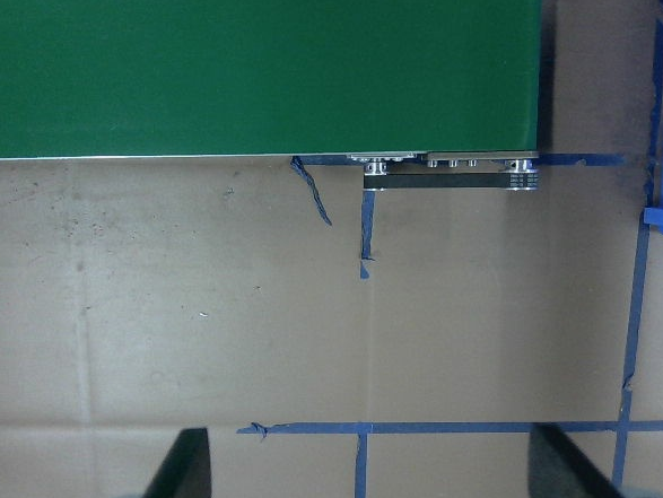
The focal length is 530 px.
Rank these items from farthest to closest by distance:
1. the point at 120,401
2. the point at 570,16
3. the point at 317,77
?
1. the point at 120,401
2. the point at 570,16
3. the point at 317,77

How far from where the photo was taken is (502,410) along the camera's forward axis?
474mm

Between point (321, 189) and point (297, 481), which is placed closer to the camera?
point (321, 189)

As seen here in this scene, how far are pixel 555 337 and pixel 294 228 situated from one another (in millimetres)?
249

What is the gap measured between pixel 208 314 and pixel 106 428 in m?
0.14

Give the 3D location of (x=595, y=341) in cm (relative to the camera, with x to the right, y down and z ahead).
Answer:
(23.4, 8.2, 46.7)

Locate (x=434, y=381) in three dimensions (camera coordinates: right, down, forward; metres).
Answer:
(0.092, 0.118, 0.469)

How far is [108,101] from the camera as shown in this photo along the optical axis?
36.1 cm

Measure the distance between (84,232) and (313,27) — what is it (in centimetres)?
25.4

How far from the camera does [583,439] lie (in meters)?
0.48

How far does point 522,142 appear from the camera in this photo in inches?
14.52

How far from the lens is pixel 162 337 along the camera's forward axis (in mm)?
458

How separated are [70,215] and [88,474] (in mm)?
237

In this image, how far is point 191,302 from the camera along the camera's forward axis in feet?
1.49

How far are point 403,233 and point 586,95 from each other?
188mm

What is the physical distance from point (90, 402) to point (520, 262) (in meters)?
0.40

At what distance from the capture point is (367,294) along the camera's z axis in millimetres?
456

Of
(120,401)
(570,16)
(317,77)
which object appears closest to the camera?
(317,77)

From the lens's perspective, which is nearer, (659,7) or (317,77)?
(317,77)

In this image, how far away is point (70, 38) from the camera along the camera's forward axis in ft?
1.17

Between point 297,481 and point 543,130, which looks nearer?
point 543,130

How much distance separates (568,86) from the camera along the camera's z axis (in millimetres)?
433

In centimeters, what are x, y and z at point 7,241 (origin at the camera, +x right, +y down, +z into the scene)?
(-27.5, -0.7, 44.3)
